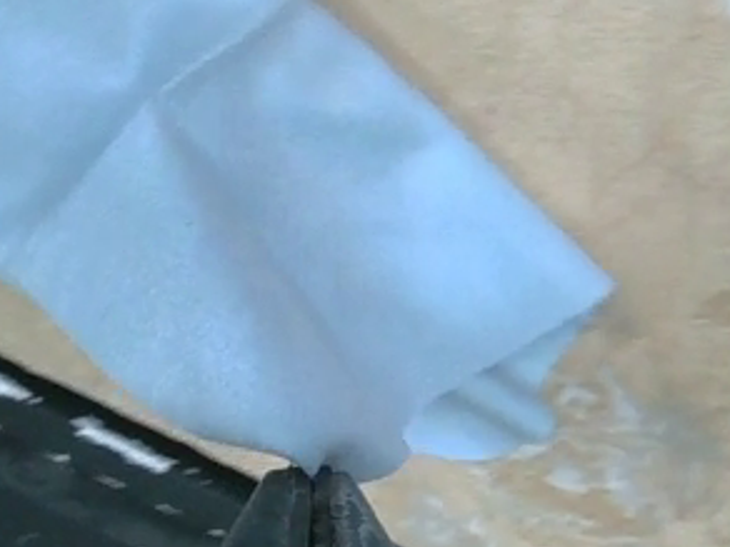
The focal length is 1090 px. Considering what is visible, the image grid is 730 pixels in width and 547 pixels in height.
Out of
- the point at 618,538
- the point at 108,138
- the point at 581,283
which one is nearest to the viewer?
the point at 108,138

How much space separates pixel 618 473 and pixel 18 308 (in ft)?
0.35

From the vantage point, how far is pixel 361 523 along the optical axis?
120 millimetres

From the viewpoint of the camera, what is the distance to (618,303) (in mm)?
174

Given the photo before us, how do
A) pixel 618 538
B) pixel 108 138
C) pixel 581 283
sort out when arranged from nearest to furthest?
1. pixel 108 138
2. pixel 581 283
3. pixel 618 538

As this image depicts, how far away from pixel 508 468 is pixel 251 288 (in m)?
0.07

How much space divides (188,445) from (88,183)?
6.3 cm

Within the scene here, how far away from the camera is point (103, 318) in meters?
0.15

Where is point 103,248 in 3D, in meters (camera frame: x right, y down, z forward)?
(-0.035, -0.003, 0.144)

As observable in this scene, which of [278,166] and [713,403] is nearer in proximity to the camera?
[278,166]

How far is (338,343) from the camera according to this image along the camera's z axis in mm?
152

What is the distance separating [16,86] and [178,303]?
0.117 ft

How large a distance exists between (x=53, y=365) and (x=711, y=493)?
0.12 m

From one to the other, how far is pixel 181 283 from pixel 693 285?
8.1 cm

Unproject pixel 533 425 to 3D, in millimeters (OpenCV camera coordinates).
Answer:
(28, 26, 182)

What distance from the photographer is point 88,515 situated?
193mm

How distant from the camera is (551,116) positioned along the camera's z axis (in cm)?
16.4

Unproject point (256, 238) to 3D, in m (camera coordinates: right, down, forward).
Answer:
(-0.015, -0.004, 0.147)

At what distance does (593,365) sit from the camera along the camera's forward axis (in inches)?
7.02

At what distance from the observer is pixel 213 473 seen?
0.623 feet

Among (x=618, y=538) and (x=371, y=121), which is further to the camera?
(x=618, y=538)

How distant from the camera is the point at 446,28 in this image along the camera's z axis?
160 mm

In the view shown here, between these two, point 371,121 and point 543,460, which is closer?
point 371,121
